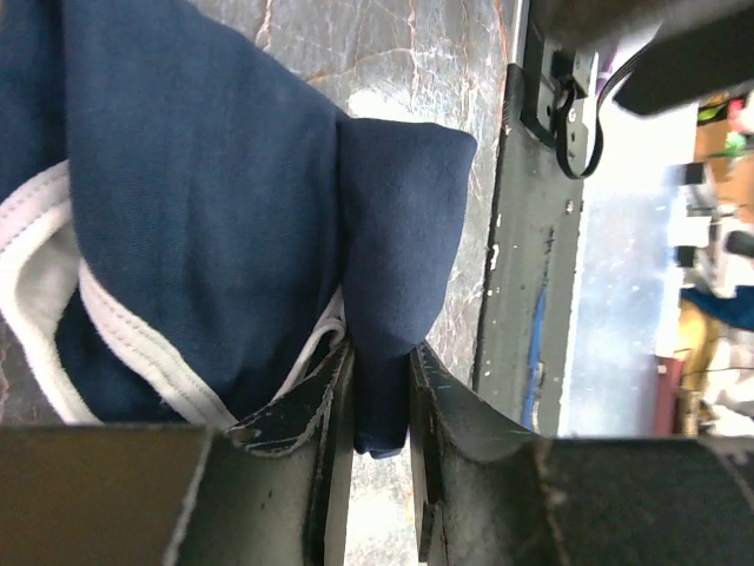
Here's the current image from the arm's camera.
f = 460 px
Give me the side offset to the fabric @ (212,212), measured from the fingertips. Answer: 37 mm left
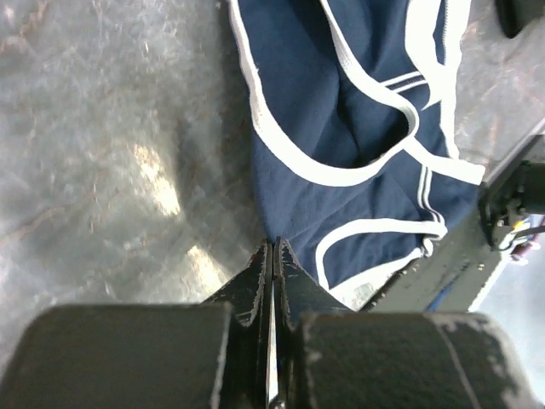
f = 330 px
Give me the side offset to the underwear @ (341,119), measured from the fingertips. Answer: 42 mm right
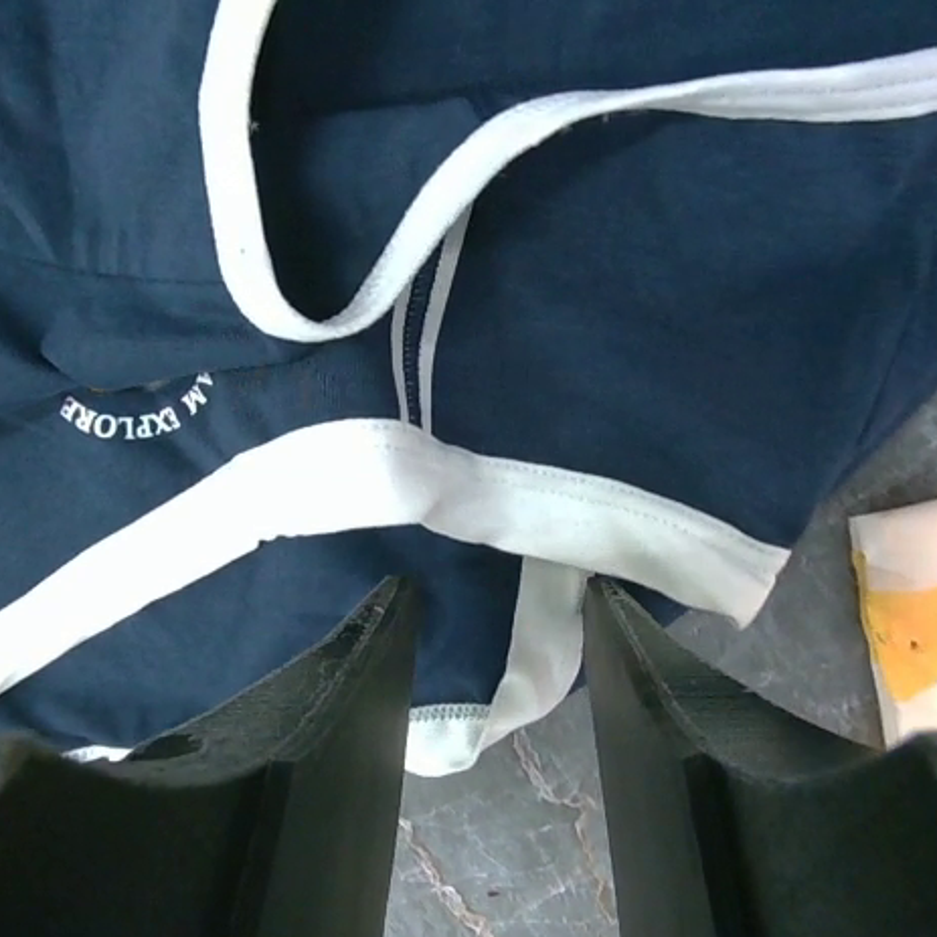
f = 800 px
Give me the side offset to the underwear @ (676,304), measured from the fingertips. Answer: 30 mm right
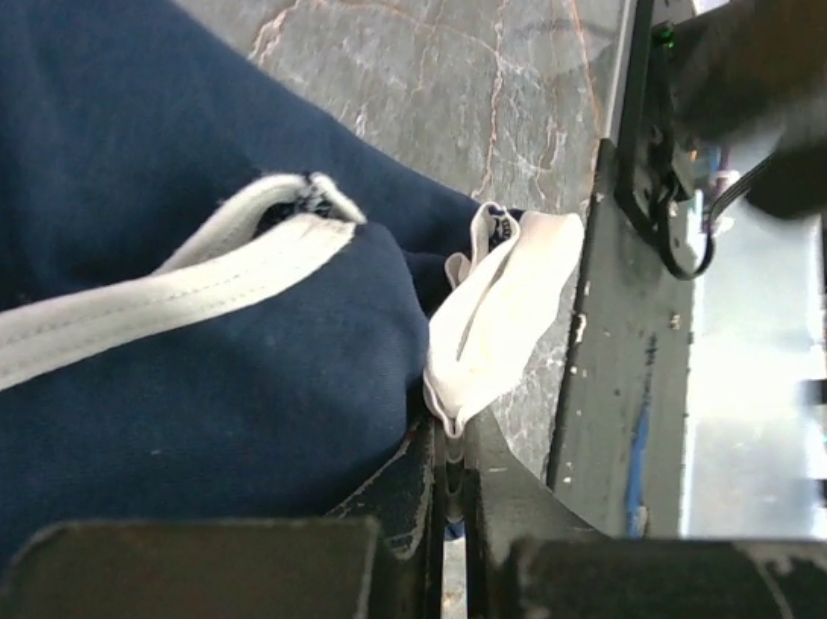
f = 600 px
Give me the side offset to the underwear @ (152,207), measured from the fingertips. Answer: 53 mm left
